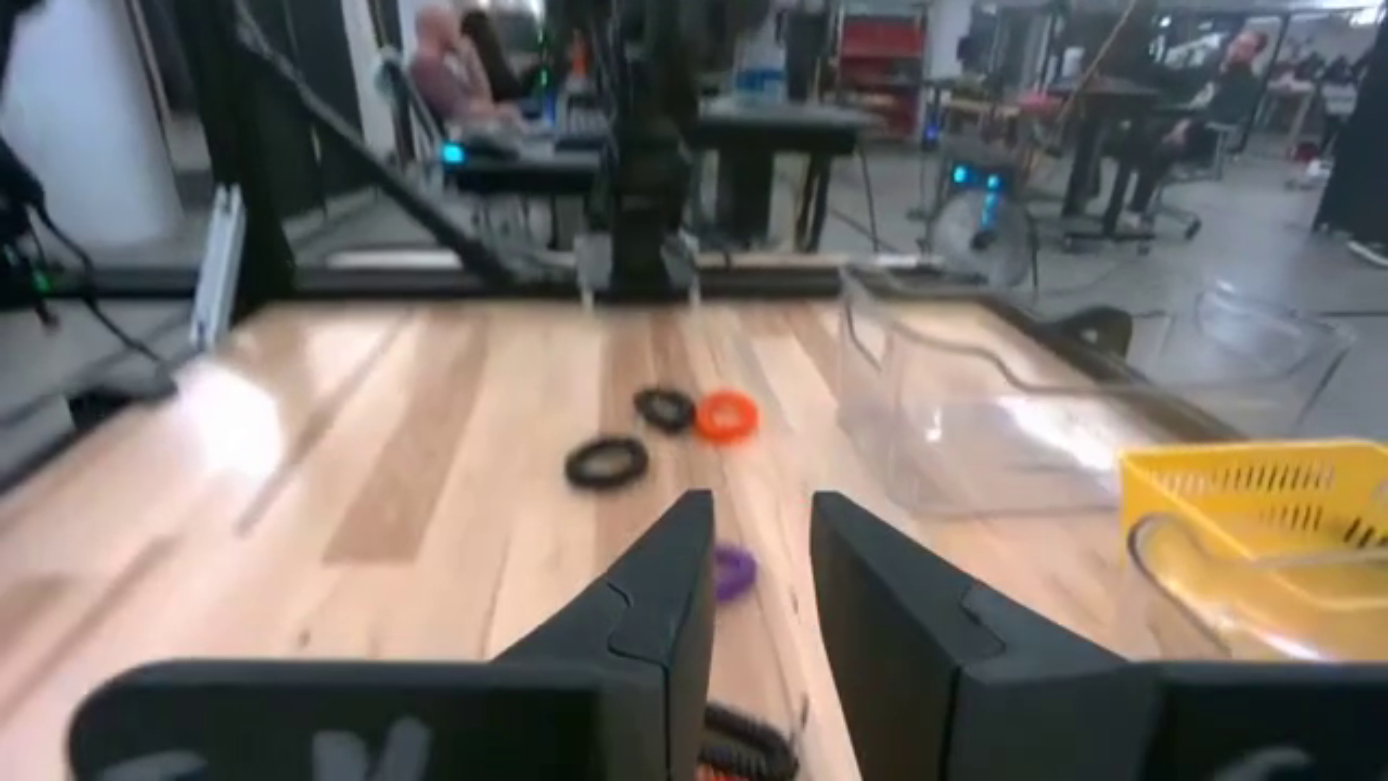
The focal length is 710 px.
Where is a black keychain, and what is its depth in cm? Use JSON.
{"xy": [610, 463], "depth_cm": 43.1}
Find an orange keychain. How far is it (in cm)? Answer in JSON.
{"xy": [725, 415], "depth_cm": 48.9}
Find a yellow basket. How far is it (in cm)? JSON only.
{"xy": [1254, 560], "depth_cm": 27.0}
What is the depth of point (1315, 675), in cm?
3.6
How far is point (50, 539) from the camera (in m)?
0.35
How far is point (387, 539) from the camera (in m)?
0.36
